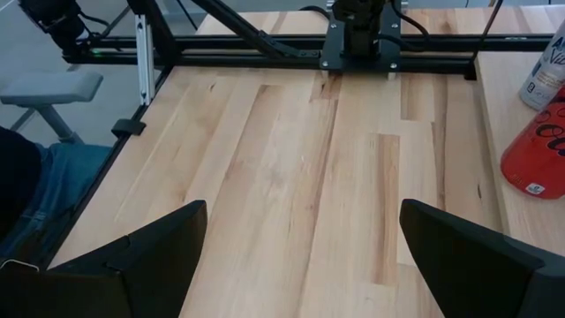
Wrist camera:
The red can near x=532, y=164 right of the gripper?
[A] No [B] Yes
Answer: [B] Yes
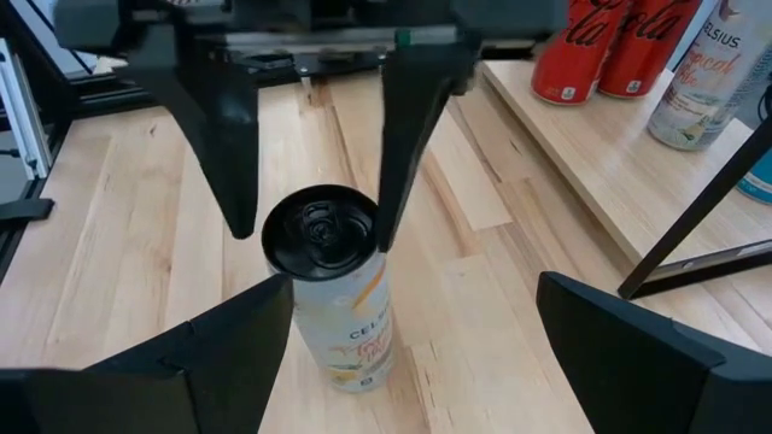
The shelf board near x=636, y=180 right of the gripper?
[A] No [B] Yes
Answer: [B] Yes
